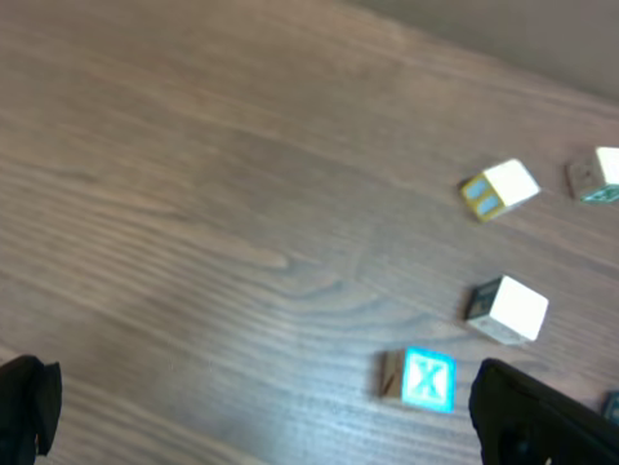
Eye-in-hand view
### What's the distance between the gripper's fingertips and the blue cube seen at (x=418, y=370)?
17.8 cm

